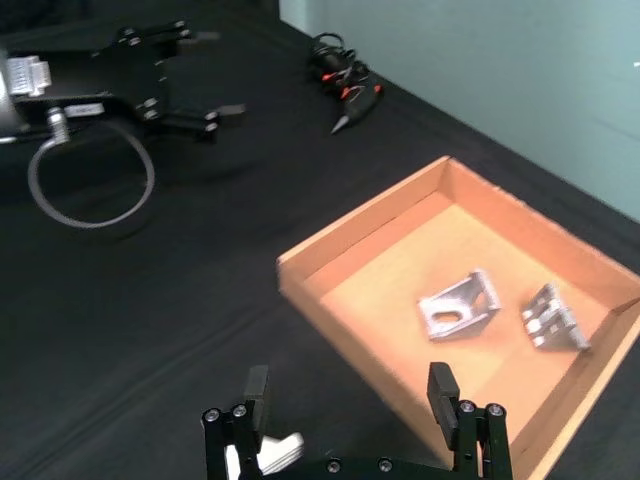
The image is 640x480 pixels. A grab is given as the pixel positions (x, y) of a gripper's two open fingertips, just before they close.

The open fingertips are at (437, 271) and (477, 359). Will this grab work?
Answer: Yes

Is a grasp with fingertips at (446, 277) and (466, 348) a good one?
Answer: Yes

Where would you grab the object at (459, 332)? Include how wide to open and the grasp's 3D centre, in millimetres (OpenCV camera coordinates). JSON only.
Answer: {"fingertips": [[429, 284], [496, 338]], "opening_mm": 60, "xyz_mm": [107, 52, 294]}

